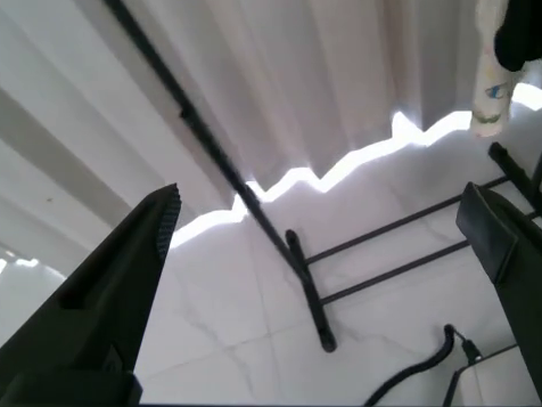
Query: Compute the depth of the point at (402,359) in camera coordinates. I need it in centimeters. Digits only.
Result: 95.1
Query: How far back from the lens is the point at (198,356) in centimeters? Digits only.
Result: 113.8
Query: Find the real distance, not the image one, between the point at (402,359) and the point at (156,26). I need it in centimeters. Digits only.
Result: 102.4
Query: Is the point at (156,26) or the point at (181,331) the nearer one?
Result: point at (156,26)
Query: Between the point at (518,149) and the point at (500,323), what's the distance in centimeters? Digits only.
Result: 55.7
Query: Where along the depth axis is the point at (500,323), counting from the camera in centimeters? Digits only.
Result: 92.3
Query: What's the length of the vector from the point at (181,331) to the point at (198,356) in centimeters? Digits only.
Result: 10.3
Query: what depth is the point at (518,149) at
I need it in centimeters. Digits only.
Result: 112.8
